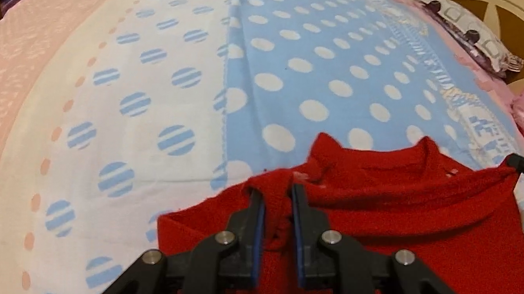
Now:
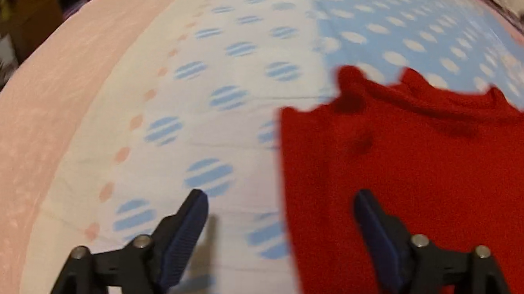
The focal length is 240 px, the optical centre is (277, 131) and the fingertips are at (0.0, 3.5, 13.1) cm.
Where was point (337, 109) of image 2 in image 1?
[226, 204]
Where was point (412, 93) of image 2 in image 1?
[321, 175]
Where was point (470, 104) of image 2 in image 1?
[395, 169]
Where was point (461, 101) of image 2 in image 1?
[385, 166]
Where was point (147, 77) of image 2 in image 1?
[42, 140]
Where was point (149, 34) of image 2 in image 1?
[51, 73]
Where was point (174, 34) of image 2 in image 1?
[74, 75]
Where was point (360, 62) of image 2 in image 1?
[268, 123]
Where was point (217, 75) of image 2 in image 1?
[107, 144]
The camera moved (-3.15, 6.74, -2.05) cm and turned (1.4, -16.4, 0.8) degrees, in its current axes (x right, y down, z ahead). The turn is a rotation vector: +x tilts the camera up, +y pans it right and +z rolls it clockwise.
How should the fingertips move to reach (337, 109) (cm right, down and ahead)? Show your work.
Same point in image 1: (226, 204)
Lens distortion: small
With the camera's turn undone = (226, 204) rotated by (-1.4, 16.4, -0.8) degrees = (296, 209)
Shift in y = 209 − 109 = 100 px
Pixels from centre = 209 − 131 = 78 px
Depth = (focal length × move down − pixels from centre × move ahead) / shift = (240 × 6.74 − 78 × (-2.05)) / 100 = (1617.6 − (-159.9)) / 100 = 1777.5 / 100 = 17.8 cm
Right of the camera ≈ 4.6 cm
Down from the camera ≈ -1.7 cm
Offset = (right, down, depth) − fingertips = (4.6, -1.7, 17.8) − (0.0, 3.5, 13.1) = (4.6, -5.2, 4.7) cm
Would closing now pinch that exact spot? no
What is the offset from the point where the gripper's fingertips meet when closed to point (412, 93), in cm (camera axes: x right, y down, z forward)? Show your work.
Same point in image 1: (321, 175)
Lens distortion: significant, but it mostly cancels in the depth
With the camera's turn undone = (321, 175) rotated by (-1.4, 16.4, -0.8) degrees = (399, 185)
Shift in y = 185 − 93 = 92 px
Pixels from centre = 185 − 131 = 54 px
Depth = (focal length × move down − pixels from centre × move ahead) / shift = (240 × 6.74 − 54 × (-2.05)) / 92 = (1617.6 − (-110.7)) / 92 = 1728.3 / 92 = 18.8 cm
Right of the camera ≈ 12.0 cm
Down from the camera ≈ -3.4 cm
Offset = (right, down, depth) − fingertips = (12.0, -3.4, 18.8) − (0.0, 3.5, 13.1) = (12.0, -6.9, 5.7) cm
Would closing now pinch that exact spot? no
